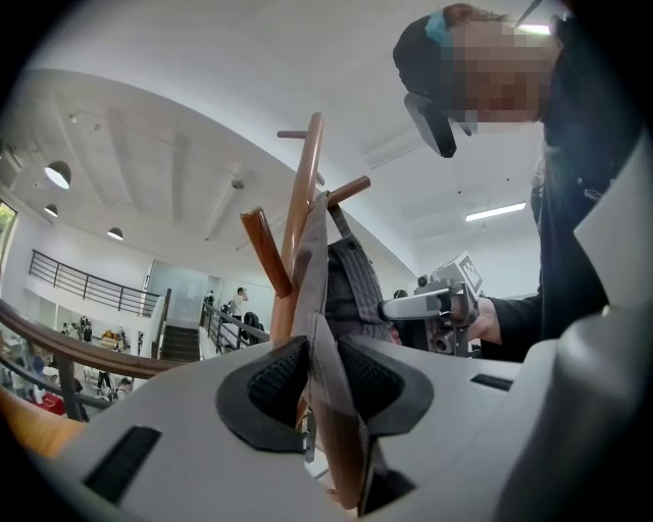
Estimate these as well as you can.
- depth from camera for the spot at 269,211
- 2.266 m
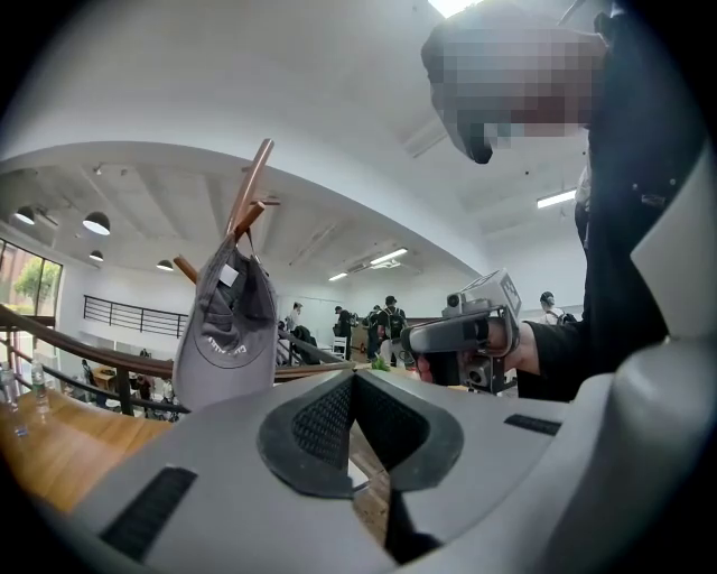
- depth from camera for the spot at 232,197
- 2.101 m
